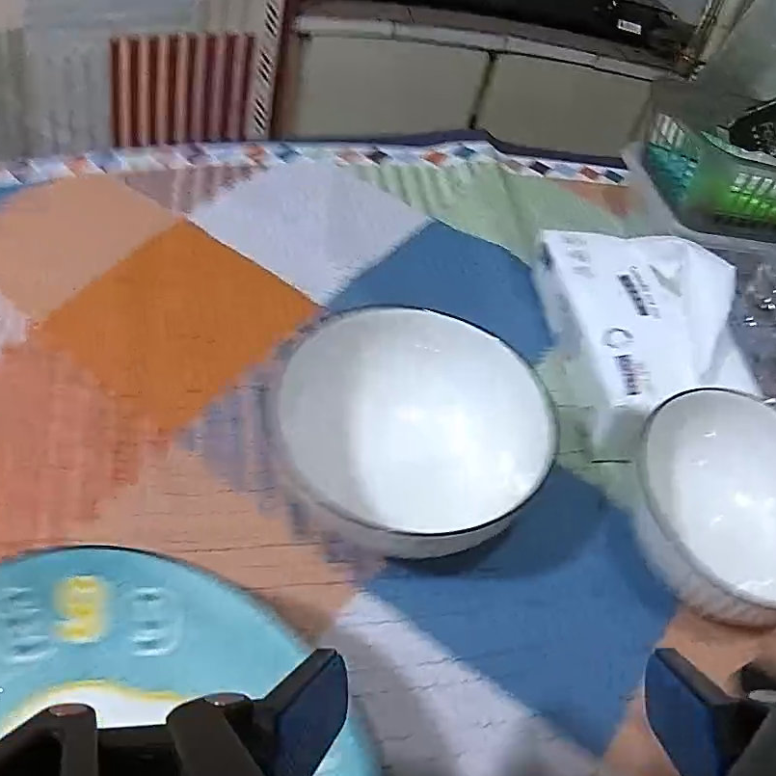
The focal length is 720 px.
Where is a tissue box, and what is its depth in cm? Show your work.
Pixel: (632, 310)
Endpoints: (563, 353), (732, 298)
Size in pixels = √((732 − 563)² + (353 − 298)²) = 178 px
True size ≈ 9.6 cm
Depth = focal length × true size / size in pixels = 720 × 9.6 / 178 = 38.8 cm
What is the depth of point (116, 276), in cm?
37.4
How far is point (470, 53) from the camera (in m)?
1.101
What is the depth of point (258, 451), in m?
0.333
